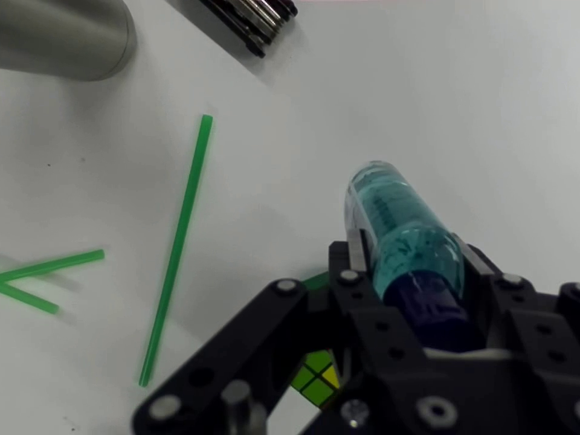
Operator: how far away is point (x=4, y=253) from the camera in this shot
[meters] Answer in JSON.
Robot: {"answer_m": 0.363}
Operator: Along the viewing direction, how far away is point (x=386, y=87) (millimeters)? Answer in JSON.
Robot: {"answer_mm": 321}
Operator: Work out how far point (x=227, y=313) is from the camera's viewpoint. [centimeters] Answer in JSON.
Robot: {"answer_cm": 37.4}
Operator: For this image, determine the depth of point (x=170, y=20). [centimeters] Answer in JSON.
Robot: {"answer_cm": 31.2}
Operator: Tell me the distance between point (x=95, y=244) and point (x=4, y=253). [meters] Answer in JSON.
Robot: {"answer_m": 0.076}
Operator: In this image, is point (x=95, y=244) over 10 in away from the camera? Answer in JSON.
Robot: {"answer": true}
